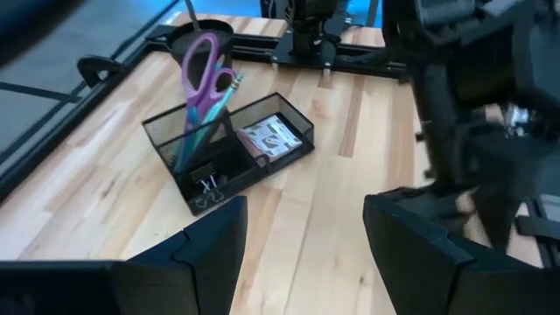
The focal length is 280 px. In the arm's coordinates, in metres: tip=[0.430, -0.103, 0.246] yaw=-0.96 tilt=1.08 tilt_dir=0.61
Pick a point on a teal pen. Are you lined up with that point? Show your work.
Teal pen: at (224, 101)
Going straight down, the gripper lands: below the picture
Gap right in the picture ≈ -0.085 m
Gap up in the picture ≈ 0.235 m
Picture right, in the arm's axes = (cos(yaw), sin(yaw)) = (cos(-0.96), sin(-0.96)) = (0.574, -0.819)
Picture up, in the arm's axes = (-sin(yaw), cos(yaw)) = (0.819, 0.574)
Move = gap right · picture right + gap up · picture up = -0.085 · (0.574, -0.819) + 0.235 · (0.819, 0.574) = (0.144, 0.205) m
New position = tip + move = (0.430, -0.103) + (0.144, 0.205) = (0.574, 0.102) m
Distance to move = √(0.144² + 0.205²) = 0.251 m
Lined up (within 0.02 m)? 0.251 ≥ 0.02, so no
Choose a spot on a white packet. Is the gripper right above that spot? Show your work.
White packet: at (271, 138)
Going straight down, the gripper lands: below the picture
Gap right in the picture ≈ -0.029 m
Gap up in the picture ≈ 0.266 m
Picture right, in the arm's axes = (cos(yaw), sin(yaw)) = (cos(-0.96), sin(-0.96)) = (0.574, -0.819)
Picture up, in the arm's axes = (-sin(yaw), cos(yaw)) = (0.819, 0.574)
Move = gap right · picture right + gap up · picture up = -0.029 · (0.574, -0.819) + 0.266 · (0.819, 0.574) = (0.201, 0.176) m
New position = tip + move = (0.430, -0.103) + (0.201, 0.176) = (0.631, 0.073) m
Distance to move = √(0.201² + 0.176²) = 0.267 m
Lined up (within 0.02 m)? 0.267 ≥ 0.02, so no
